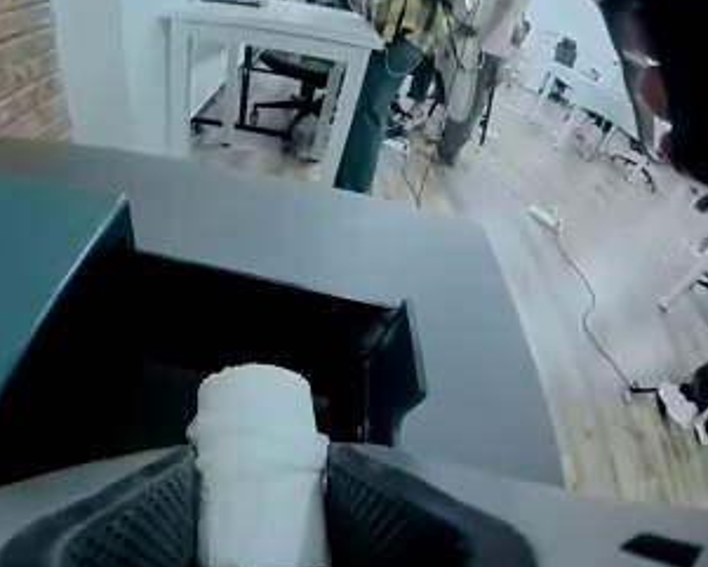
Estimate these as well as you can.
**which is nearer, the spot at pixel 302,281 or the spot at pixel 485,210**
spot at pixel 302,281

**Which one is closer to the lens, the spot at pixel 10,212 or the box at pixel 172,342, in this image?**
spot at pixel 10,212

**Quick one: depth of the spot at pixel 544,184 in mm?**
2563

